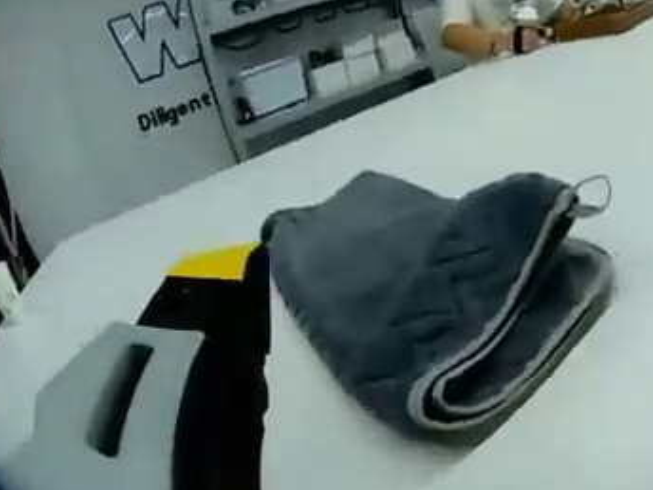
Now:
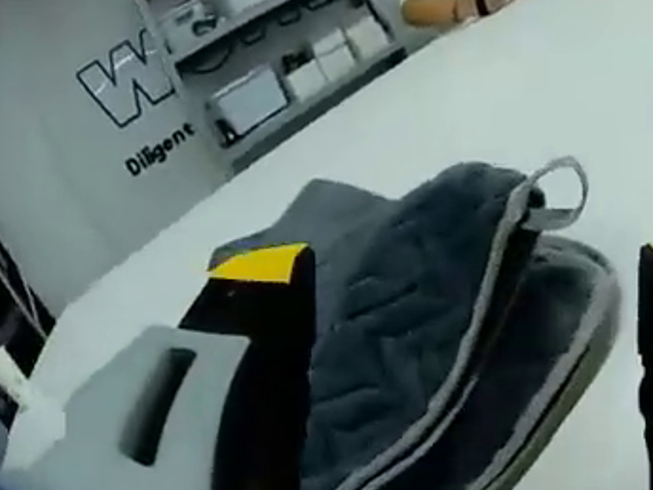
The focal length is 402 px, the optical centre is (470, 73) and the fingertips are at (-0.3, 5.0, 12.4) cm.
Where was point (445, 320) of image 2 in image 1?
[502, 272]
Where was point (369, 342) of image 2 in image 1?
[449, 282]
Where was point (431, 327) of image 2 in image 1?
[487, 279]
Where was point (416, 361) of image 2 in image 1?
[476, 300]
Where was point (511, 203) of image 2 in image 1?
[559, 200]
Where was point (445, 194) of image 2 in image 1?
[512, 191]
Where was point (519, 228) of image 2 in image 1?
[563, 216]
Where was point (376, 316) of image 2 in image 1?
[457, 264]
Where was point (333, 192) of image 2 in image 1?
[387, 183]
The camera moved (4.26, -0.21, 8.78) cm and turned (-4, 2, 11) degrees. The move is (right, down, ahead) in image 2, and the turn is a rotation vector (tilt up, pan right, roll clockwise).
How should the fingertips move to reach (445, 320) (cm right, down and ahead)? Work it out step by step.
In image 1: (502, 272)
Lens distortion: too large to triangulate
Depth by eye ≈ 14.2 cm
Right of the camera ≈ -1.0 cm
Down from the camera ≈ 10.1 cm
From the fingertips = (right, down, depth) - fingertips = (-1.0, 10.1, 14.2) - (-0.3, 5.0, 12.4) = (-0.7, 5.1, 1.8) cm
Between the fingers? no
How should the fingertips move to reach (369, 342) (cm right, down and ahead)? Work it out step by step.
In image 1: (449, 282)
Lens distortion: too large to triangulate
Depth by eye ≈ 13.5 cm
Right of the camera ≈ -4.2 cm
Down from the camera ≈ 11.1 cm
From the fingertips = (right, down, depth) - fingertips = (-4.2, 11.1, 13.5) - (-0.3, 5.0, 12.4) = (-3.9, 6.1, 1.1) cm
Between the fingers? no
